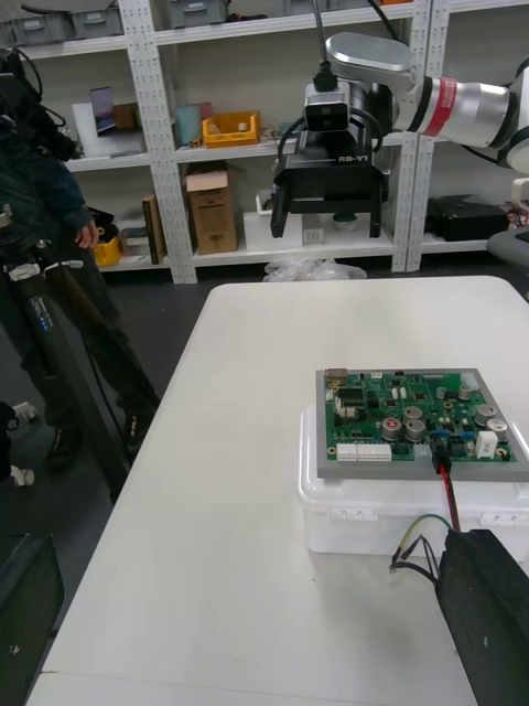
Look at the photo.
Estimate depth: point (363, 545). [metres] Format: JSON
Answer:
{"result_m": 0.479}
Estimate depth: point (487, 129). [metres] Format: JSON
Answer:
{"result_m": 0.529}
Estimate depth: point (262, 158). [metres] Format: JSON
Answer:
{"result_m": 2.740}
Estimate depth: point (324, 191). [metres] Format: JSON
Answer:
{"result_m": 0.461}
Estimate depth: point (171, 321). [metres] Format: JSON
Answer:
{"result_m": 2.480}
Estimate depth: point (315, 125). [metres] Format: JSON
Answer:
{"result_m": 0.418}
